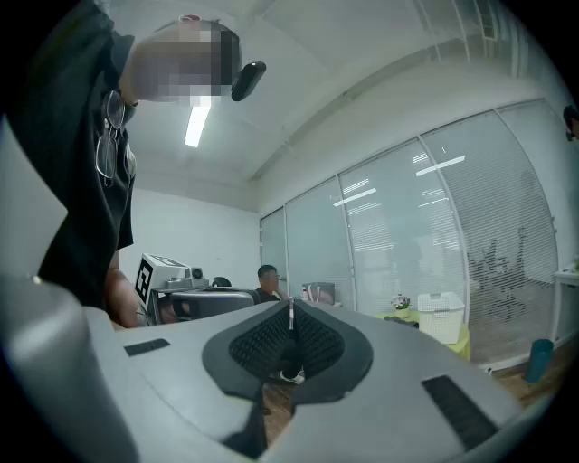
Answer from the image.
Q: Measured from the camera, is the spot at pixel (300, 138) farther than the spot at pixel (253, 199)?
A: No
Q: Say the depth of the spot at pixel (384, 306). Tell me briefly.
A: Roughly 1.07 meters from the viewpoint.
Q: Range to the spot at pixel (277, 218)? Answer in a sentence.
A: Its depth is about 2.63 meters.
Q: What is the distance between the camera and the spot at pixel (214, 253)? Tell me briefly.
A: 2.41 meters or so.
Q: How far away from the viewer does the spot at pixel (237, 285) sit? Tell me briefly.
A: Looks like 2.49 meters.
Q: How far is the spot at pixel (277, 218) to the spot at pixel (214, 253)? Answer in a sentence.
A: I get 1.39 meters.
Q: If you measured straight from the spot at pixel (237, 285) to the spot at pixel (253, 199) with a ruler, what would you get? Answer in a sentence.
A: The distance is about 1.98 meters.
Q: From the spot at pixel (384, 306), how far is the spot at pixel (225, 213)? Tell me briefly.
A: Roughly 3.02 meters in a straight line.
